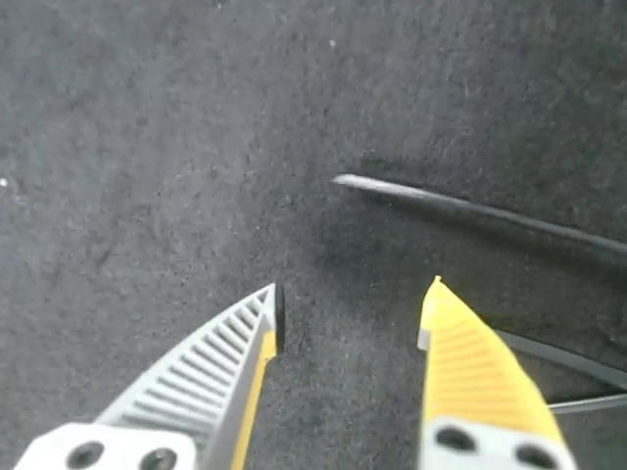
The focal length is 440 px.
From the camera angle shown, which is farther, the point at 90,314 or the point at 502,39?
the point at 90,314

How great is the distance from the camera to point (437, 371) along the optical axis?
0.304ft

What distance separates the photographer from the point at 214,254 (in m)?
0.137

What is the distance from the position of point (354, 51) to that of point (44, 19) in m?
0.082

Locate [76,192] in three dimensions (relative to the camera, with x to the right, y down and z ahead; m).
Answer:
(-0.067, -0.011, 0.132)

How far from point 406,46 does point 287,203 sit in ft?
0.174

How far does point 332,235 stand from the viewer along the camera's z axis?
0.134 metres

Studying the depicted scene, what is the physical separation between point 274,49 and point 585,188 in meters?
0.096

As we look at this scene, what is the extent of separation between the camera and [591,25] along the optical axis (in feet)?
0.379

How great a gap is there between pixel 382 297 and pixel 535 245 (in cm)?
4.8

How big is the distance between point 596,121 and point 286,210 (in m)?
0.089

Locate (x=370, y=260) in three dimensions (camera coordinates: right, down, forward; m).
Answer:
(0.021, 0.010, 0.136)

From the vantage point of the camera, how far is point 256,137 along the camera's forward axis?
4.95 inches

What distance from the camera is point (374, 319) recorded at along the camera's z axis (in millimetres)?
142

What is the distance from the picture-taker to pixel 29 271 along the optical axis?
0.140m

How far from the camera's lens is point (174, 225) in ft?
0.440

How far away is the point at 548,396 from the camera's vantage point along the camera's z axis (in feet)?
0.490

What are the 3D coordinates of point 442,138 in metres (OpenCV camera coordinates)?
(0.039, -0.025, 0.125)

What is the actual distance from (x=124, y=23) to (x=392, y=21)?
0.230ft

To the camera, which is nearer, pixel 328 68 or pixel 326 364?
pixel 328 68

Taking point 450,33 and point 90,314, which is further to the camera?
point 90,314
